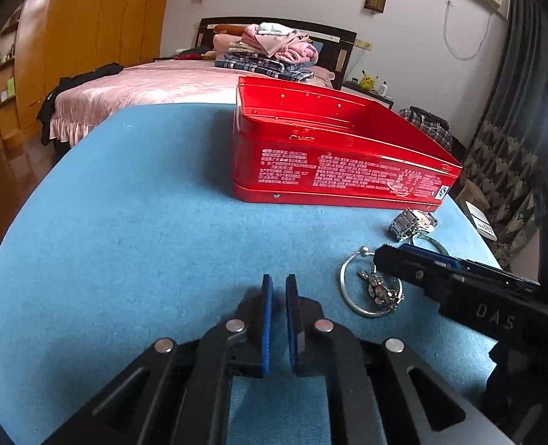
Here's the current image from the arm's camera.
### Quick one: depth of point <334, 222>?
18.3 centimetres.

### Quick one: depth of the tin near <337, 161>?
16.6 centimetres.

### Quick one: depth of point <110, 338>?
8.6 centimetres.

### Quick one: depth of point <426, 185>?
19.8 centimetres.

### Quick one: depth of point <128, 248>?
13.0 centimetres.

